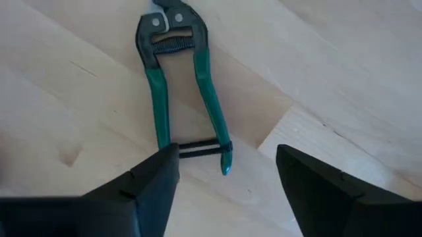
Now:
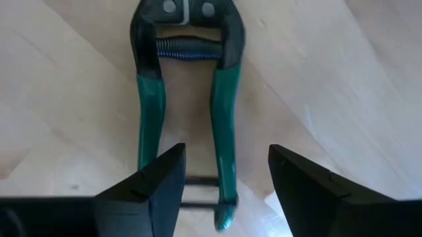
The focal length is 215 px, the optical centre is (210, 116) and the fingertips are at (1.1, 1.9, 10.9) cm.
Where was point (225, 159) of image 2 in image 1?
[217, 117]
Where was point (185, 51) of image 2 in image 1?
[171, 47]
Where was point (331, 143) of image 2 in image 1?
[296, 91]
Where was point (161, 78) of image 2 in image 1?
[161, 69]
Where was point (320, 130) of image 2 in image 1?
[283, 83]
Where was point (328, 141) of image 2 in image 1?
[292, 91]
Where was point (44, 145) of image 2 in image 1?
[95, 136]
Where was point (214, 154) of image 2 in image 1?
[208, 117]
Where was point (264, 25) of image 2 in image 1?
[219, 19]
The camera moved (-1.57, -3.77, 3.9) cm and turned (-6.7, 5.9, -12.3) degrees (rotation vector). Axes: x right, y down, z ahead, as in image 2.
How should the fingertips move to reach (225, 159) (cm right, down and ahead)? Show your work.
In image 1: (217, 117)
Lens distortion: small
Without the rotation = (217, 117) rotated by (6.7, -5.9, 12.3) degrees = (197, 91)
Shift in y = 91 - 159 = -68 px
Pixels from centre = 91 - 116 = -25 px
Depth = (focal length × move down - pixels from centre × move ahead) / shift = (215 × (-3.77) - (-25) × 3.9) / (-68) = (-810.55 - (-97.5)) / (-68) = -713.05 / (-68) = 10.5 cm
Right of the camera = (x - centre x) × depth / focal length = (225 - 210) × 10.5 / 215 = 0.7 cm
Down from the camera = (y - centre y) × depth / focal length = (159 - 116) × 10.5 / 215 = 2.1 cm
From the fingertips = (right, down, depth) - fingertips = (0.7, 2.1, 10.5) - (1.1, 1.9, 10.9) = (-0.4, 0.2, -0.4) cm
Between the fingers? yes
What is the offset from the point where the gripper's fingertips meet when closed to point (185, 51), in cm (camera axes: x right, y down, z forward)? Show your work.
In image 1: (171, 47)
Lens distortion: small
Without the rotation = (171, 47) rotated by (6.7, -5.9, 12.3) degrees = (165, 7)
Shift in y = 7 - 51 = -44 px
Pixels from centre = 7 - 116 = -109 px
Depth = (focal length × move down - pixels from centre × move ahead) / shift = (215 × (-3.77) - (-109) × 3.9) / (-44) = (-810.55 - (-425.1)) / (-44) = -385.45 / (-44) = 8.8 cm
Right of the camera = (x - centre x) × depth / focal length = (185 - 210) × 8.8 / 215 = -1.0 cm
Down from the camera = (y - centre y) × depth / focal length = (51 - 116) × 8.8 / 215 = -2.7 cm
From the fingertips = (right, down, depth) - fingertips = (-1.0, -2.7, 8.8) - (1.1, 1.9, 10.9) = (-2.1, -4.6, -2.1) cm
Between the fingers? no
